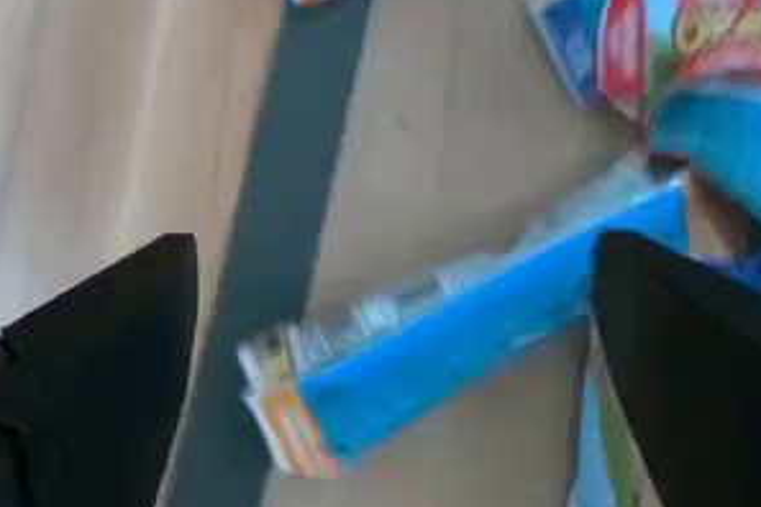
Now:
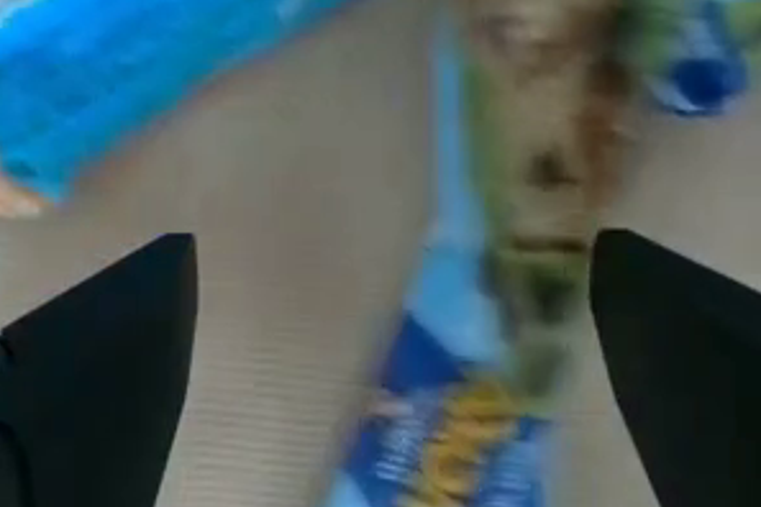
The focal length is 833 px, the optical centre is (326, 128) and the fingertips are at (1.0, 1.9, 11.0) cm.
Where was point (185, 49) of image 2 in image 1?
[446, 378]
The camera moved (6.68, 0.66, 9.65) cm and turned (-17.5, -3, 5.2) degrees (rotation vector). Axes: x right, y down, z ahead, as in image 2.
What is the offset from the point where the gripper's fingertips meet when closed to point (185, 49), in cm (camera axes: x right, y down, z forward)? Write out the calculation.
In image 1: (446, 378)
Lens distortion: small
With the camera's turn undone = (446, 378) rotated by (17.5, 3, -5.2) degrees = (496, 104)
Parallax in x = 496 - 185 = 311 px
Pixels from centre = 496 - 326 = 170 px
Depth = (focal length * move right - pixels from centre * move ahead) / parallax = (833 * 6.68 - 170 * 9.65) / 311 = (5564.44 - 1640.5) / 311 = 3923.94 / 311 = 12.6 cm
Right of the camera = (x - centre x) * depth / focal length = (185 - 326) * 12.6 / 833 = -2.1 cm
Down from the camera = (y - centre y) * depth / focal length = (49 - 128) * 12.6 / 833 = -1.2 cm
Offset = (right, down, depth) - fingertips = (-2.1, -1.2, 12.6) - (1.0, 1.9, 11.0) = (-3.1, -3.1, 1.6) cm
Would the fingertips close on that exact spot? no
